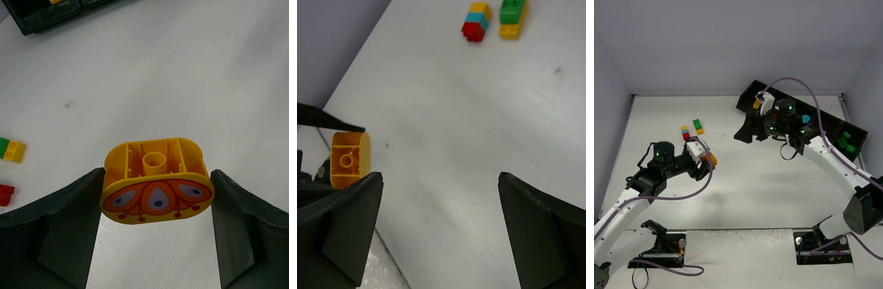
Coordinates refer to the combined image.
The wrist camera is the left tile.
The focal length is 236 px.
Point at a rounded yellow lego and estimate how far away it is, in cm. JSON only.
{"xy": [155, 181], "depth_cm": 11.5}
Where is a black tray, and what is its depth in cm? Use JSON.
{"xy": [46, 12], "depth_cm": 42.0}
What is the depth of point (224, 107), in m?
0.37
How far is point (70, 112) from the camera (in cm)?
39.6
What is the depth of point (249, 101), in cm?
36.4
